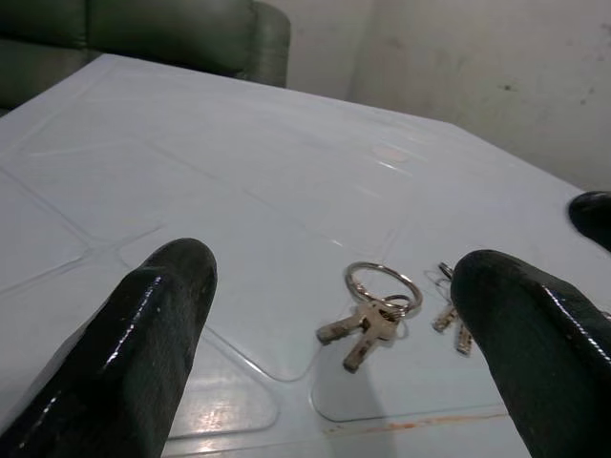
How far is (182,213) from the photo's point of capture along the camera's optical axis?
0.233 meters

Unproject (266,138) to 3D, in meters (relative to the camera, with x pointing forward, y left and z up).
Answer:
(0.428, 0.048, 0.097)

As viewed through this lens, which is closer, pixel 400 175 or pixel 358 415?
pixel 358 415

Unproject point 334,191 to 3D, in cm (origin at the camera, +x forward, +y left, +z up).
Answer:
(33.2, -2.0, 3.0)

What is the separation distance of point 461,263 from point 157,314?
0.244 feet

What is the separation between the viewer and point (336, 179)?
360 mm

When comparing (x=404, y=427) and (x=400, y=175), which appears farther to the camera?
(x=400, y=175)

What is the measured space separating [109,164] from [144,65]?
1.533 feet

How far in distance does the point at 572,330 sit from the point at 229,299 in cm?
13.6

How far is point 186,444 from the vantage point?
0.366ft

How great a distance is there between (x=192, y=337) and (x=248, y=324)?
0.077 m

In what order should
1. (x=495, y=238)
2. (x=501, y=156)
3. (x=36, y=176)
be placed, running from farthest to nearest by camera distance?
(x=501, y=156), (x=495, y=238), (x=36, y=176)

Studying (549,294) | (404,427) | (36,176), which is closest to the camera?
(549,294)

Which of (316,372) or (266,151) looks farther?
(266,151)

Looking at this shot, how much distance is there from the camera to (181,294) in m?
0.077

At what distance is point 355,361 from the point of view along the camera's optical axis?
156mm

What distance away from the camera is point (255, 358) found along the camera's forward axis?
14.7 cm

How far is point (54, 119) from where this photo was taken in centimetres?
32.5

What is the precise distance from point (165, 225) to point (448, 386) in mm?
163

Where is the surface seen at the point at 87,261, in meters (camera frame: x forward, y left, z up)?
(0.173, 0.100, -0.016)

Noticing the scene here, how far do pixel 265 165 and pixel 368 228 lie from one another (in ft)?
0.397

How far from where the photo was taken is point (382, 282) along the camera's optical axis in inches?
8.53

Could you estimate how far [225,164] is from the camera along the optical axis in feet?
1.067
